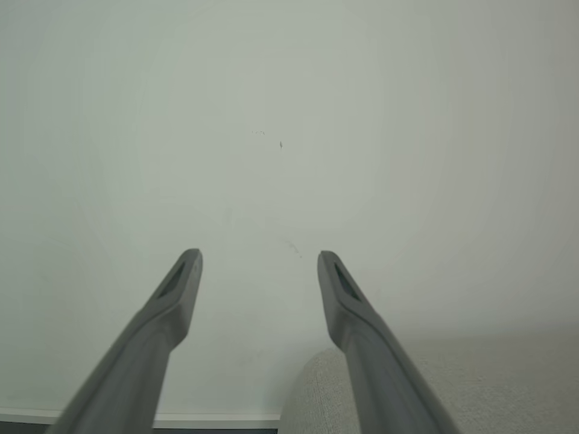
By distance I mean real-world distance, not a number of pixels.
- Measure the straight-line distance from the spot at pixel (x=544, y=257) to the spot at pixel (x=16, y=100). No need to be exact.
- around 36 in
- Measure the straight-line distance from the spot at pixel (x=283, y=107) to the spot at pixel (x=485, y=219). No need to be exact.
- around 15 in
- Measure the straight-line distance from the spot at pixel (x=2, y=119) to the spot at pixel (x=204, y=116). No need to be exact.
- around 12 in
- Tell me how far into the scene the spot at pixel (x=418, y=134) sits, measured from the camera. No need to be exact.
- around 19 in
